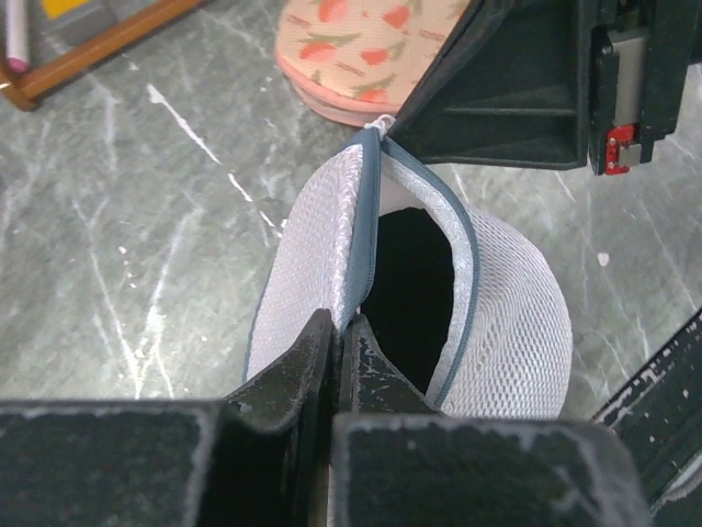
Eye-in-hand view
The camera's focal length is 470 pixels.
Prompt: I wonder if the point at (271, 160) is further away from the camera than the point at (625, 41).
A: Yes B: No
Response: A

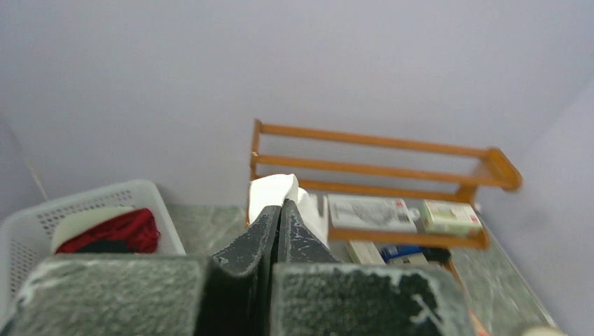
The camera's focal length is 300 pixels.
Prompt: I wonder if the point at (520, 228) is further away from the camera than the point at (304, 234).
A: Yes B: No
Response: A

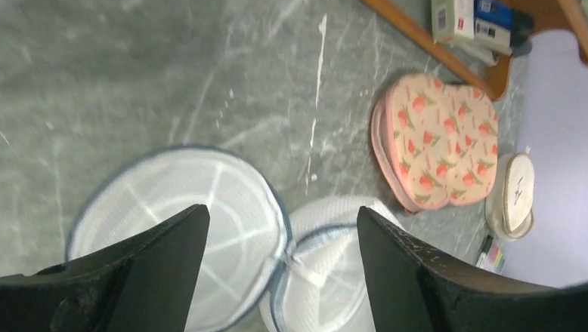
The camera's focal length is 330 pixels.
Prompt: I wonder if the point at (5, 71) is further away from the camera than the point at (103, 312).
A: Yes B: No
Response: A

